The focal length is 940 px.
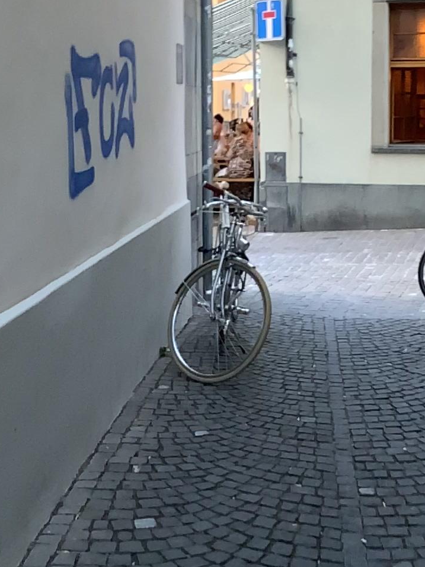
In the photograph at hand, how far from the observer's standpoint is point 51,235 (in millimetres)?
3420

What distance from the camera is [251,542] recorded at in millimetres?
3171

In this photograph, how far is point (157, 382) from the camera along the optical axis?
5010mm

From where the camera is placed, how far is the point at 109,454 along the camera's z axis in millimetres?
3917

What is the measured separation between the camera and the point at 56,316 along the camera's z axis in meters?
3.38

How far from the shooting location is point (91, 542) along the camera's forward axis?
311 cm

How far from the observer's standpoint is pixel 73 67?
12.0ft

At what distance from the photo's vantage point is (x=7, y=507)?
286 centimetres

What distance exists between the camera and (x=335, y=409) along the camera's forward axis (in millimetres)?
4587

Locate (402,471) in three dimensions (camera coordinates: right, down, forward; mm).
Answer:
(751, 738, 3778)
